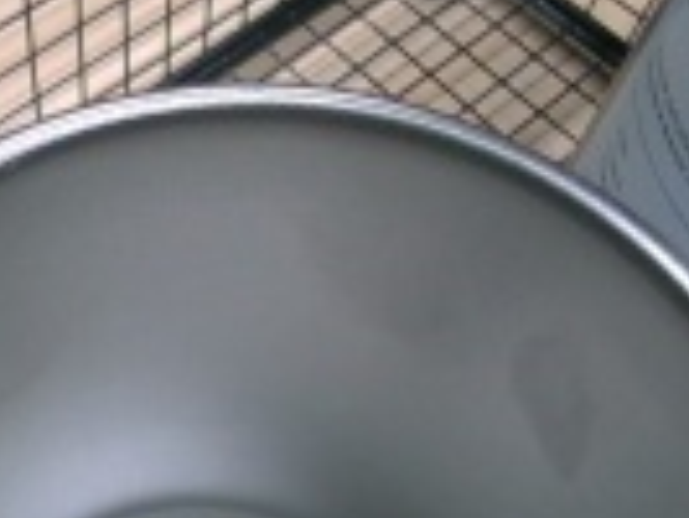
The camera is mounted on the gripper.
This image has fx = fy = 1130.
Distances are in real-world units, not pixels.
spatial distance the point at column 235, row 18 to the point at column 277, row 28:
1.5 cm.
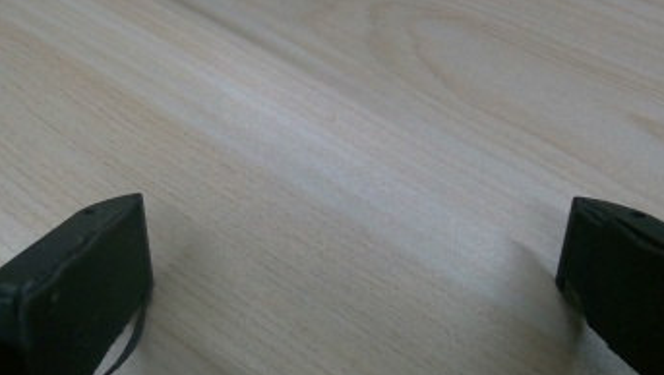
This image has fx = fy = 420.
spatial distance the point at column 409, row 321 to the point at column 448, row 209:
3.0 cm.
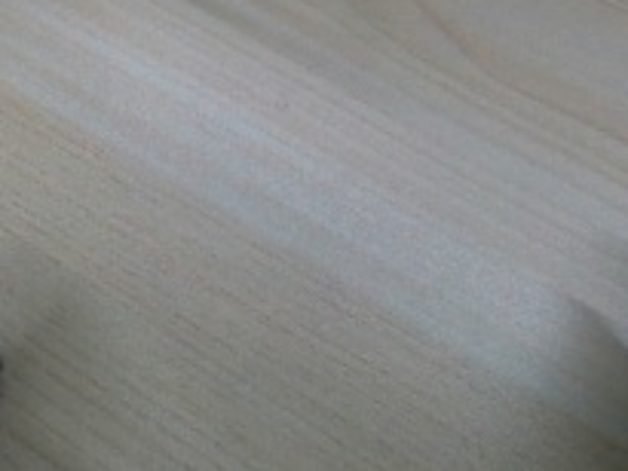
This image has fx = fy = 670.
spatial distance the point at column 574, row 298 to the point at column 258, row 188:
5.2 cm.
